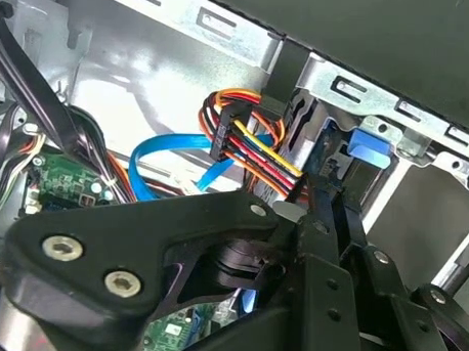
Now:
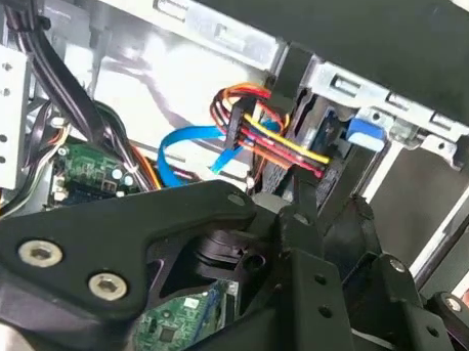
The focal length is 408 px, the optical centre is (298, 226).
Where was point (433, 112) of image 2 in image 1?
[449, 124]
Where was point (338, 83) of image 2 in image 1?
[340, 86]
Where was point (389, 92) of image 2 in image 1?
[399, 99]
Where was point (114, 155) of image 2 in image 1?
[90, 165]
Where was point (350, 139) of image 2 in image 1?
[352, 153]
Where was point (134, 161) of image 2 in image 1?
[112, 173]
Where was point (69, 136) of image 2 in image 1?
[44, 145]
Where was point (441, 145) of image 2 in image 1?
[456, 164]
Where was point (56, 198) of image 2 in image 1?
[28, 211]
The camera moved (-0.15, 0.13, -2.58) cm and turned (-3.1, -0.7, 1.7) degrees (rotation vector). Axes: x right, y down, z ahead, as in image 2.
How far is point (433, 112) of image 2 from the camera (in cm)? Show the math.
Same point in image 1: (449, 124)
Lens distortion: small
With the camera's turn undone = (449, 124) rotated by (3.1, 0.7, -1.7) degrees = (454, 95)
Shift in x = 454 - 433 = 21 px
Pixels from centre = 454 - 298 = 156 px
Depth = (focal length * move right - pixels from centre * move ahead) / shift = (408 * (-0.15) - 156 * (-2.58)) / 21 = (-61.2 - (-402.48)) / 21 = 341.28 / 21 = 16.3 cm
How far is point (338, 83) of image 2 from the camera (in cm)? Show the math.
Same point in image 1: (340, 86)
Lens distortion: small
With the camera's turn undone = (340, 86) rotated by (3.1, 0.7, -1.7) degrees = (341, 59)
Shift in y = 59 - 83 = -24 px
Pixels from centre = 59 - 226 = -167 px
Depth = (focal length * move down - pixels from centre * move ahead) / shift = (408 * 0.13 - (-167) * (-2.58)) / (-24) = (53.04 - 430.86) / (-24) = -377.82 / (-24) = 15.7 cm
